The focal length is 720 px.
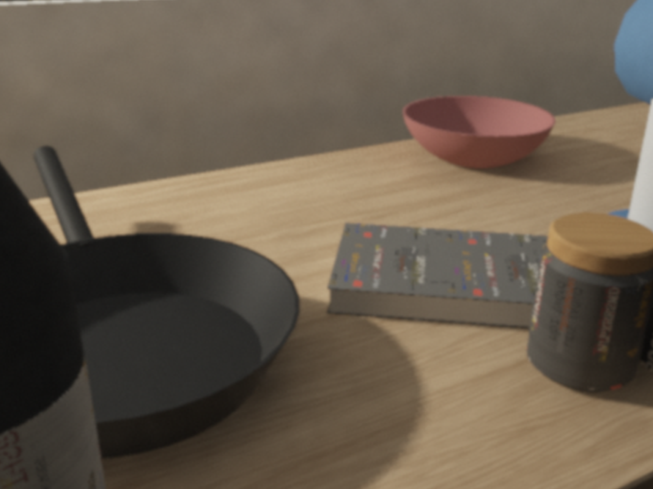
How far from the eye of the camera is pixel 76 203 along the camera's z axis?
0.627 meters

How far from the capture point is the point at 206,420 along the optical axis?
0.431 metres

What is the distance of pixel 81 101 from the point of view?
936 millimetres

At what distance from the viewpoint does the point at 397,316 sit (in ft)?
1.848

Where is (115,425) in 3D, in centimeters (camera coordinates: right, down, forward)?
(-11.1, 9.6, 38.7)

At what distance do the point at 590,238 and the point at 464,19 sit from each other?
81.1 centimetres

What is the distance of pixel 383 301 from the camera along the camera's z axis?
0.559 m

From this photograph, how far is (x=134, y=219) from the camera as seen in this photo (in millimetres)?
732

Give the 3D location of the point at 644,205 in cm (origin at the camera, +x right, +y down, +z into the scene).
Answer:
(26.4, -3.3, 59.4)

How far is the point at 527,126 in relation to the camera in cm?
93.8

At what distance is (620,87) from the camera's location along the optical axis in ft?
4.662

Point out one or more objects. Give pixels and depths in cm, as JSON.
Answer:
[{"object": "bowl", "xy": [477, 121], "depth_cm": 97.8}, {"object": "book", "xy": [436, 275], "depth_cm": 57.9}]
